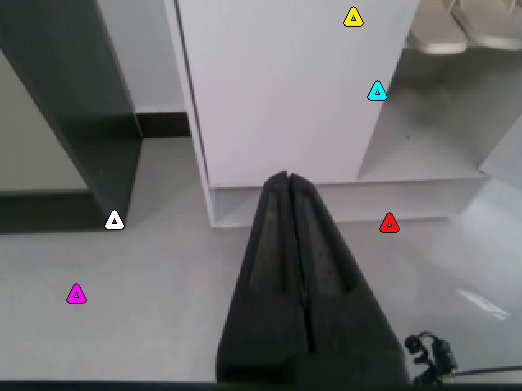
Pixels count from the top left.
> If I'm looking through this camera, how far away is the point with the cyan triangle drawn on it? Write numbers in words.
forty-six centimetres
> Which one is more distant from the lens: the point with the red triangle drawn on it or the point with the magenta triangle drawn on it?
the point with the red triangle drawn on it
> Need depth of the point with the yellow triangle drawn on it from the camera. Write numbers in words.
thirty-eight centimetres
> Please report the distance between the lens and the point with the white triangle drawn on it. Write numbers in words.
sixty-eight centimetres
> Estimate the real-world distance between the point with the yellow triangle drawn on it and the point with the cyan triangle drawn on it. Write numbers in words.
eleven centimetres
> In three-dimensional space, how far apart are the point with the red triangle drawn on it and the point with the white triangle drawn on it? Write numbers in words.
fifty-five centimetres
